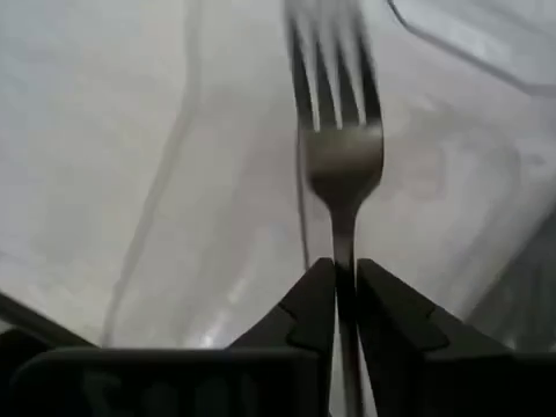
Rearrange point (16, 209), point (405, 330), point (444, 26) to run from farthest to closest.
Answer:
point (16, 209) > point (444, 26) > point (405, 330)

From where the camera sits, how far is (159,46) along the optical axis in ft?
0.712

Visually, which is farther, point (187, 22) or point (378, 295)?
point (187, 22)

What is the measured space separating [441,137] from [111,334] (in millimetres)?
252

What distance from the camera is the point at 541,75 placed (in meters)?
0.167

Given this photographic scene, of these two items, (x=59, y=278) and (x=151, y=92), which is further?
(x=59, y=278)

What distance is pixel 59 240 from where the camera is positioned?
10.52 inches

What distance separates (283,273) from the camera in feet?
0.745

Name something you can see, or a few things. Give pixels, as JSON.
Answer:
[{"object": "black fork", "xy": [336, 151]}]

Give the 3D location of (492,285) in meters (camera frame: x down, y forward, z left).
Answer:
(0.041, 0.190, -0.114)

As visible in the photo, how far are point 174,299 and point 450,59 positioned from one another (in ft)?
0.705

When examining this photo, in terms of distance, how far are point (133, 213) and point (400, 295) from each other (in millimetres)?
205

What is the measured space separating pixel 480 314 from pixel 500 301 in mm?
13

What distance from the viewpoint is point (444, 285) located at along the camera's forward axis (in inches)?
7.70

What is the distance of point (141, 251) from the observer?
0.251 m

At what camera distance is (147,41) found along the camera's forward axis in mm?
218

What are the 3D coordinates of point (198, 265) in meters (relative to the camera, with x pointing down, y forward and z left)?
(0.036, 0.242, 0.049)

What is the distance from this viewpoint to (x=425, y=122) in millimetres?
184
